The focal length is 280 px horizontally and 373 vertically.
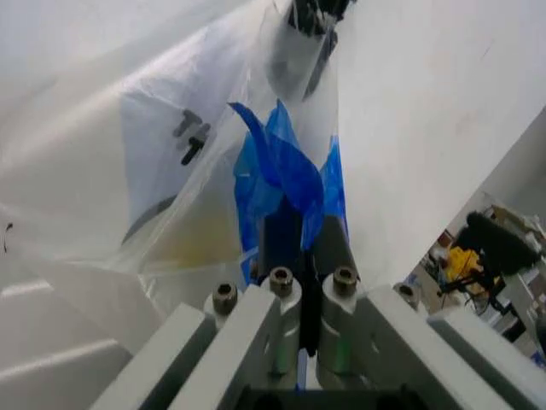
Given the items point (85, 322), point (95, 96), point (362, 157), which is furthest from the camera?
point (362, 157)

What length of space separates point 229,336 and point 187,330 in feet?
0.04

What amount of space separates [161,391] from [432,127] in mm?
427

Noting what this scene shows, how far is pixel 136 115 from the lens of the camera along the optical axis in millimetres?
180

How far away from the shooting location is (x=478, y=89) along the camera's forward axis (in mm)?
388

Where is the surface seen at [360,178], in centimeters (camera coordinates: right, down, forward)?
(12.2, -2.9, 37.2)

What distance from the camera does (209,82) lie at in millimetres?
194

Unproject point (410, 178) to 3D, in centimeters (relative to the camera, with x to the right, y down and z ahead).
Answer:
(21.8, -3.4, 42.4)

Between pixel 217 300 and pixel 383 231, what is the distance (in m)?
0.44

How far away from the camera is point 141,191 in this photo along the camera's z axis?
0.637ft

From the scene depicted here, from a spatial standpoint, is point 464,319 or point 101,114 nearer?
point 464,319

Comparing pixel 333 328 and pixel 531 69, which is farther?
pixel 531 69

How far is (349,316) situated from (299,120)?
0.18m

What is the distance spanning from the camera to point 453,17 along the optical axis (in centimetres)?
30.7

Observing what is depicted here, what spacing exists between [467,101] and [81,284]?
486 millimetres

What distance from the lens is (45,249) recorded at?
0.587ft

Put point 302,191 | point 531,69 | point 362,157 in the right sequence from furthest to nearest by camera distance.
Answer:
point 531,69, point 362,157, point 302,191

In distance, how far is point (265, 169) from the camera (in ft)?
0.41

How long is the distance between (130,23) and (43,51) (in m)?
0.06

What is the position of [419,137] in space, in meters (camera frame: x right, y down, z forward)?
(0.210, -0.074, 0.385)

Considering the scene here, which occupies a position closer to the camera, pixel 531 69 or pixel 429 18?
pixel 429 18

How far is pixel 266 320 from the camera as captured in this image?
0.07 meters

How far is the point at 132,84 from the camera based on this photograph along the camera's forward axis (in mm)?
176
